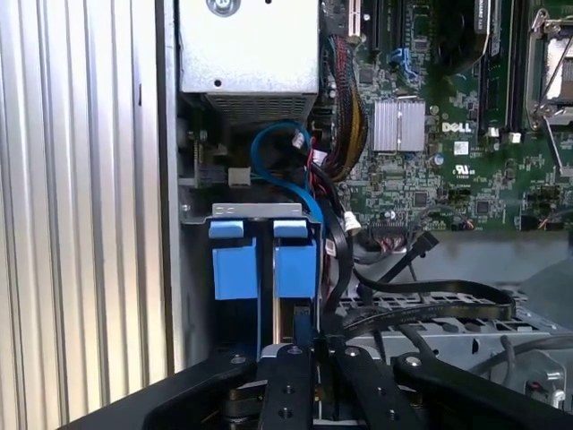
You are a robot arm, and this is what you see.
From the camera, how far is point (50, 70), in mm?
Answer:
309 millimeters.
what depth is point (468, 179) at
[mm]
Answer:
315 millimeters.
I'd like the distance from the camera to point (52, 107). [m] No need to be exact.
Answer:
0.31 meters.
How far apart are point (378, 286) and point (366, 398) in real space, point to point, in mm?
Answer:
237 millimeters.
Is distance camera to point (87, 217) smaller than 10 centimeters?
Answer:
No.
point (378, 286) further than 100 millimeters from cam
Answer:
Yes.
